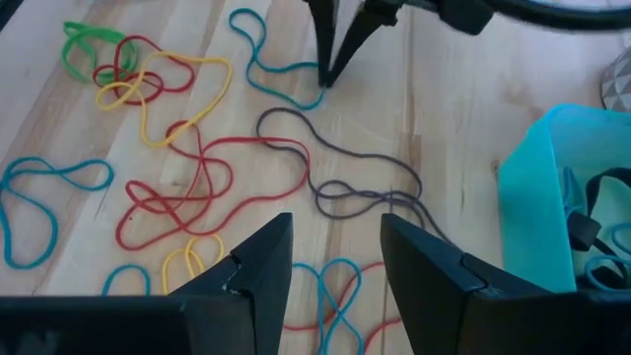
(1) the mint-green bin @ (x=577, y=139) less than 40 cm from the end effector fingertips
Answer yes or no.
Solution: Yes.
